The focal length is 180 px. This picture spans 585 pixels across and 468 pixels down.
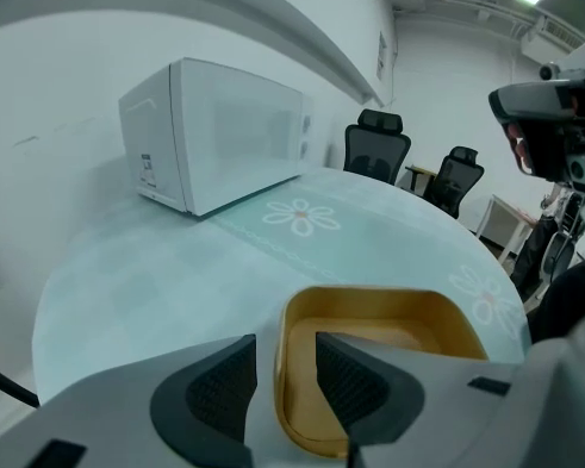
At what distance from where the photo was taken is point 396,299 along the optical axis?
150 millimetres

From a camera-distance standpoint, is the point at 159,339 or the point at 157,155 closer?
the point at 159,339

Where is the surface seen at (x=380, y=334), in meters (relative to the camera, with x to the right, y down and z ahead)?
(0.086, 0.095, 0.149)

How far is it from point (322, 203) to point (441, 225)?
32.7 cm

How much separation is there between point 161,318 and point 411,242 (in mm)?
404

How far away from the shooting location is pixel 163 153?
0.801 feet

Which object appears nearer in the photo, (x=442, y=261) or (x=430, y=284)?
(x=430, y=284)

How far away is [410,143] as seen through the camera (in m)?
1.206

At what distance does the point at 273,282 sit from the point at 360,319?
10.1 centimetres

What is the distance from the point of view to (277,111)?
0.363 m

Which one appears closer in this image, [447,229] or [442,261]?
[442,261]

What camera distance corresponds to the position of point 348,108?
1589 millimetres

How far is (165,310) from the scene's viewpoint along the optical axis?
5.81 inches

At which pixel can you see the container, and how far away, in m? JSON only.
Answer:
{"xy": [400, 313], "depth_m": 0.156}

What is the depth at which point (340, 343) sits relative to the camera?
0.077 meters

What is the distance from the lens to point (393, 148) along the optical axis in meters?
1.258

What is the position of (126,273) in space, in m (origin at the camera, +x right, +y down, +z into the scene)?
(-0.214, 0.048, 0.177)

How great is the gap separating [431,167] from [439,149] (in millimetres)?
276
